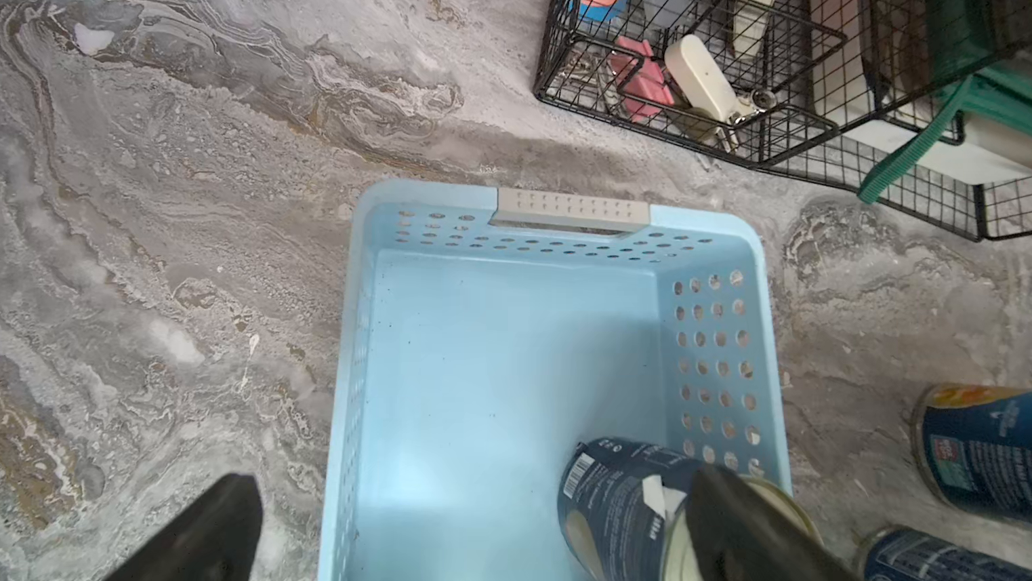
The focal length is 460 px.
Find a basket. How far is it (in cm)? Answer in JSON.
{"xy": [547, 321], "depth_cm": 28.9}
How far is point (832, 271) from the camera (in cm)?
34.1
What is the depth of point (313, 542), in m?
0.24
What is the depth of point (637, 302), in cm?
30.4
